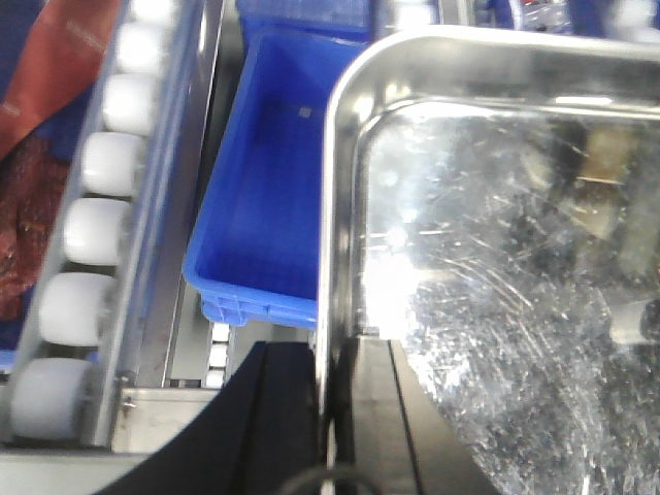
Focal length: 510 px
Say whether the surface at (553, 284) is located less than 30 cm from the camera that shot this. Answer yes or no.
Yes.
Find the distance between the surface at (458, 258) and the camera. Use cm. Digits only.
14.0
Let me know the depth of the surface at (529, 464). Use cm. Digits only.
12.8
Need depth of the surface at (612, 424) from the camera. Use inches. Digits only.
5.2
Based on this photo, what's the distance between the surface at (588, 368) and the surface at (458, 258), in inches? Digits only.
1.7
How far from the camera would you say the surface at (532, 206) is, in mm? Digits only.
145
